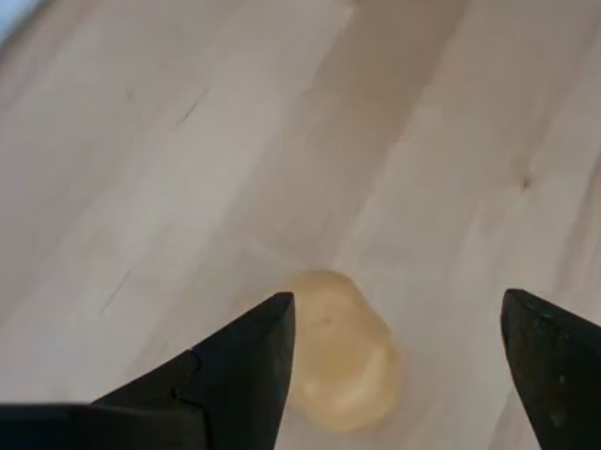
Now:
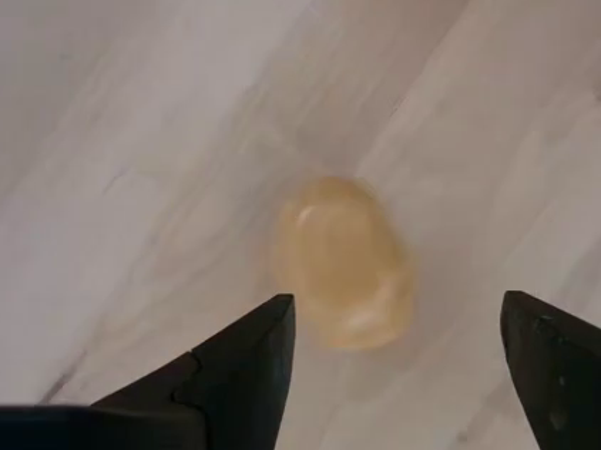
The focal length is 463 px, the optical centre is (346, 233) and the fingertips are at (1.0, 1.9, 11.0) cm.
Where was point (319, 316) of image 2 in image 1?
[314, 397]
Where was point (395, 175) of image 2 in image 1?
[366, 267]
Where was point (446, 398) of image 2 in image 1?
out of view
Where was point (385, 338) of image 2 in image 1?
[377, 413]
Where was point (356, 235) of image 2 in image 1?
[343, 317]
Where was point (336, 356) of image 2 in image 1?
[333, 437]
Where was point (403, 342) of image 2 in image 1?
[395, 419]
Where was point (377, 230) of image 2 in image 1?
[361, 310]
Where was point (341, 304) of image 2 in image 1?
[334, 381]
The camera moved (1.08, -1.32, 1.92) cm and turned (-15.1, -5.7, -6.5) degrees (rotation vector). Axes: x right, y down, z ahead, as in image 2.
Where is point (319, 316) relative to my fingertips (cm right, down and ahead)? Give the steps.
Same point in image 1: (314, 397)
Lens distortion: small
With the camera's turn undone = (314, 397) rotated by (15.1, 5.7, 6.5) degrees = (350, 267)
Disparity in y = 267 - 316 = -49 px
Pixels from centre = 267 - 233 = 34 px
Depth = (focal length · move down - pixels from centre · move ahead) / disparity = (463 · (-1.32) - 34 · 1.92) / (-49) = (-611.16 - 65.28) / (-49) = -676.44 / (-49) = 13.8 cm
Right of the camera = (x - centre x) · depth / focal length = (319 - 346) · 13.8 / 463 = -0.8 cm
Down from the camera = (y - centre y) · depth / focal length = (316 - 233) · 13.8 / 463 = 2.5 cm
Offset = (right, down, depth) - fingertips = (-0.8, 2.5, 13.8) - (1.0, 1.9, 11.0) = (-1.8, 0.6, 2.8) cm
Between the fingers? no
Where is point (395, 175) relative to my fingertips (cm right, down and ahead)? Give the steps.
Same point in image 1: (366, 267)
Lens distortion: small
With the camera's turn undone = (366, 267) rotated by (15.1, 5.7, 6.5) degrees = (416, 149)
Disparity in y = 149 - 175 = -26 px
Pixels from centre = 149 - 233 = -84 px
Depth = (focal length · move down - pixels from centre · move ahead) / disparity = (463 · (-1.32) - (-84) · 1.92) / (-26) = (-611.16 - (-161.28)) / (-26) = -449.88 / (-26) = 17.3 cm
Right of the camera = (x - centre x) · depth / focal length = (395 - 346) · 17.3 / 463 = 1.8 cm
Down from the camera = (y - centre y) · depth / focal length = (175 - 233) · 17.3 / 463 = -2.2 cm
Offset = (right, down, depth) - fingertips = (1.8, -2.2, 17.3) - (1.0, 1.9, 11.0) = (0.8, -4.1, 6.3) cm
Between the fingers? no
